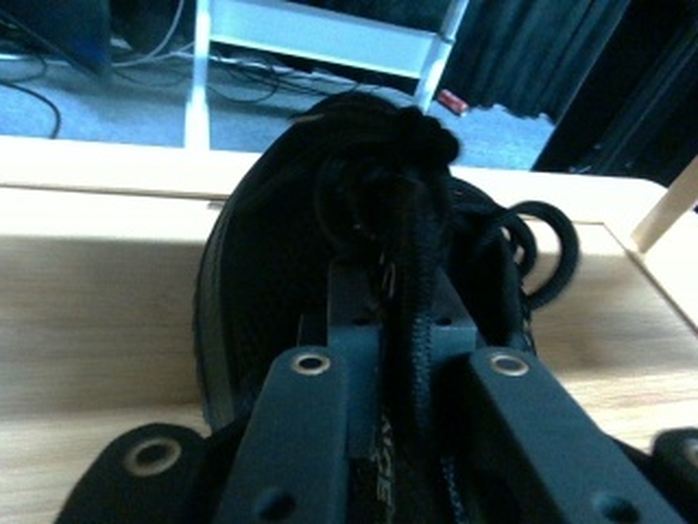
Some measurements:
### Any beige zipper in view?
No.

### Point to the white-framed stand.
(330, 33)

